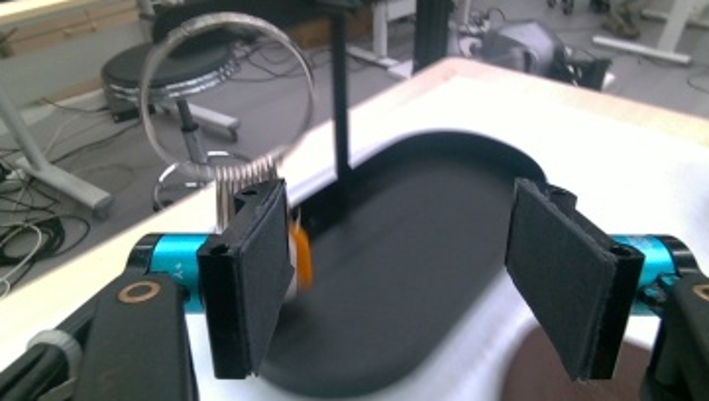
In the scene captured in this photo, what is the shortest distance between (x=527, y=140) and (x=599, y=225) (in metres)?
0.142

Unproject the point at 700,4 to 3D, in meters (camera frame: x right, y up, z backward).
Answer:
(1.761, 0.996, -2.139)

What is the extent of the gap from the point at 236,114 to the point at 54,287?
1.630 m

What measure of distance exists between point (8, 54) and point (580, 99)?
1.607 meters

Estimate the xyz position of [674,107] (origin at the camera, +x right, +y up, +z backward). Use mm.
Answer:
(1391, 406, -1819)

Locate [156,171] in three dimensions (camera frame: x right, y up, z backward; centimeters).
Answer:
(-71.7, 10.3, -155.1)

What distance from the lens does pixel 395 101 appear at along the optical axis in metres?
0.578

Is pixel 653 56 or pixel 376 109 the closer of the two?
pixel 376 109

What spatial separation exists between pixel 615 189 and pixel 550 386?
24.7 centimetres

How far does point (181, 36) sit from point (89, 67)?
160.4cm

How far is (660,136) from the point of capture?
0.461m

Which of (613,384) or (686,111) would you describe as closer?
(613,384)

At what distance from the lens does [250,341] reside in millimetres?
77

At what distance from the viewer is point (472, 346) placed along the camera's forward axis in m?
0.271

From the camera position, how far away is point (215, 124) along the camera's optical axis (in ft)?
5.642

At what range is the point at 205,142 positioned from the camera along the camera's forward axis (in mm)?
1710

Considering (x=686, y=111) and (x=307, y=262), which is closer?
(x=307, y=262)

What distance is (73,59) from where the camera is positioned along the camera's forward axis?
146.3 cm

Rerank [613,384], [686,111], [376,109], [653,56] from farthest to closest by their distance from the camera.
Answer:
1. [653,56]
2. [686,111]
3. [376,109]
4. [613,384]

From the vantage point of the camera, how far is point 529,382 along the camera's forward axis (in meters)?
0.223

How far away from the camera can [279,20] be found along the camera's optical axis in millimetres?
236

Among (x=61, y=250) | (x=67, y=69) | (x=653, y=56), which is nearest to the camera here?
(x=61, y=250)
